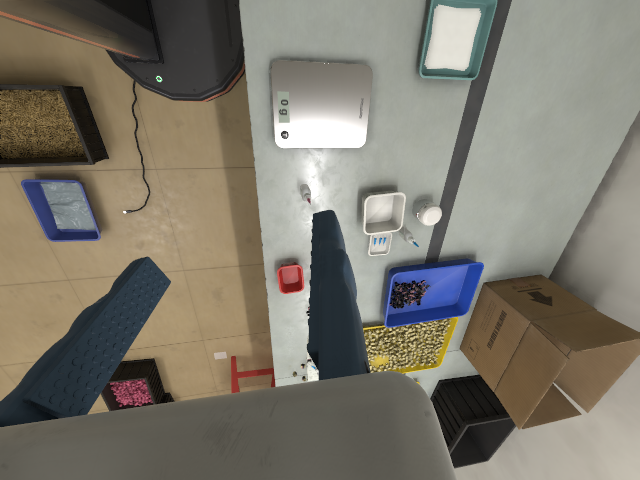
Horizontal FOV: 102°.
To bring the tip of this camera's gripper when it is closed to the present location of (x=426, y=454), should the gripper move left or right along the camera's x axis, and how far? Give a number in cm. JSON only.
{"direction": "right", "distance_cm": 1.8}

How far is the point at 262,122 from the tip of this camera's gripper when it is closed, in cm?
53.0

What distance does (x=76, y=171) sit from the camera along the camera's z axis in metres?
1.203

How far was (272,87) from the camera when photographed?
0.538m

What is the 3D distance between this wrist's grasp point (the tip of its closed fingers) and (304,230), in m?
0.594

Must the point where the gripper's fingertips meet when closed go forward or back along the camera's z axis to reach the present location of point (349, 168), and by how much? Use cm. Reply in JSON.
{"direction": "forward", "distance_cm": 53.2}

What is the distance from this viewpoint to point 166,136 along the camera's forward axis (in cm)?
120.5

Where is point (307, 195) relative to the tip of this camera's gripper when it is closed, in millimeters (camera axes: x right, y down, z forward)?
(-28, -100, 475)

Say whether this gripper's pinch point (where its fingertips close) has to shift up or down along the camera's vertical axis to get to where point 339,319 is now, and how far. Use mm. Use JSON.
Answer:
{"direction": "down", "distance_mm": 28}

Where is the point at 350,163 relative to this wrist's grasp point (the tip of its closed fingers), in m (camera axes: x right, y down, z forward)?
(0.079, -0.191, 0.526)

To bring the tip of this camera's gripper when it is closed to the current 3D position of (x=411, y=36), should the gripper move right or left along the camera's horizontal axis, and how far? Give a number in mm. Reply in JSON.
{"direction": "right", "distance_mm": 198}

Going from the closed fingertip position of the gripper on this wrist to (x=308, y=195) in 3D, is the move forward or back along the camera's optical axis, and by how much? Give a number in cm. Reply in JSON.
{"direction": "forward", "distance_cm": 47.5}

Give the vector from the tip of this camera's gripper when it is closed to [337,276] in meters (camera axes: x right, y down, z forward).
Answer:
(0.007, 0.018, -0.047)

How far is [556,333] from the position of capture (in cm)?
74.8

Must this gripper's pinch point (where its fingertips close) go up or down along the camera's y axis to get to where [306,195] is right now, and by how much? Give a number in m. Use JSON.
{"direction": "up", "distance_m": 0.100}

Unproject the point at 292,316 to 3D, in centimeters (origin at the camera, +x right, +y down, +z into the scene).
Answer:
(-9.3, 25.8, 87.3)
